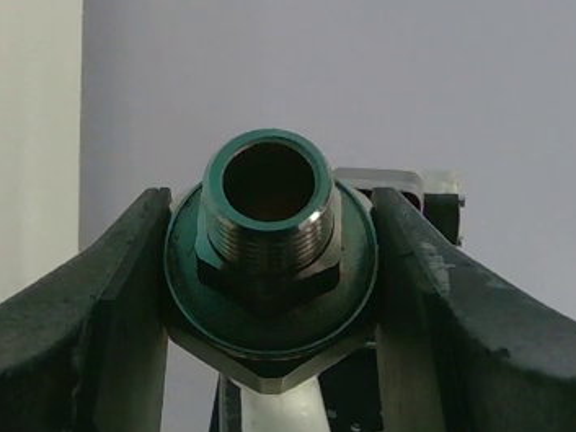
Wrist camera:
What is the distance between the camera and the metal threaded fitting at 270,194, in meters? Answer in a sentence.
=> Seen from the camera, the metal threaded fitting at 270,194 lies at a depth of 0.124 meters.
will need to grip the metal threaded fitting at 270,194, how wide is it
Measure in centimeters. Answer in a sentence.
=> A grasp on the metal threaded fitting at 270,194 requires a jaw opening of about 2.2 centimeters.
